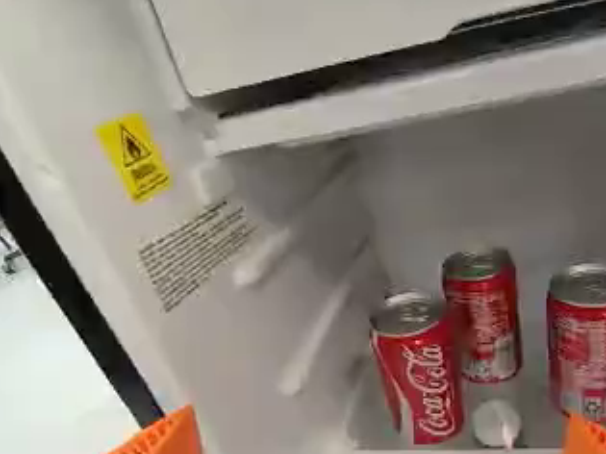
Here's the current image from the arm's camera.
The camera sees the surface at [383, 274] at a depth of 52.7 cm.
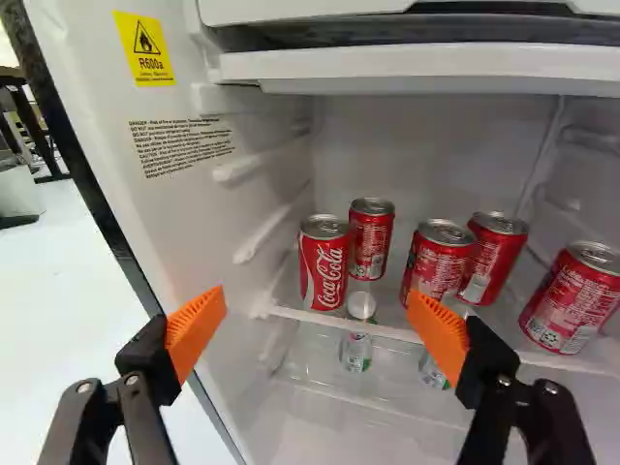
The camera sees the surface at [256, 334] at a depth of 30.0 cm.
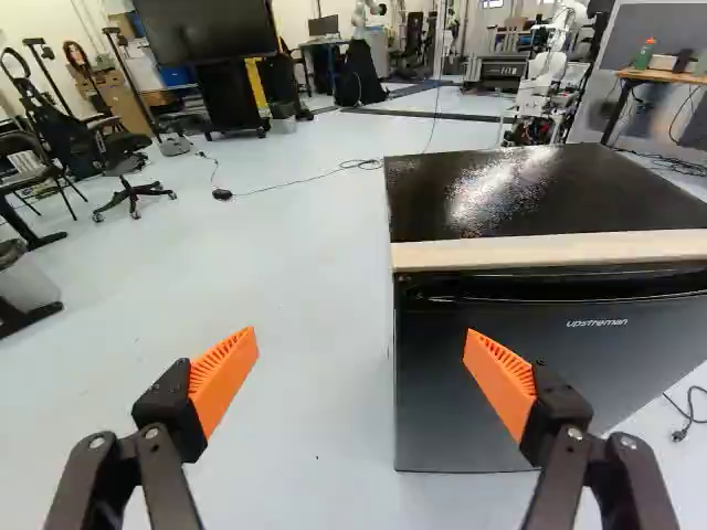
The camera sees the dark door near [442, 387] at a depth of 43.2 cm.
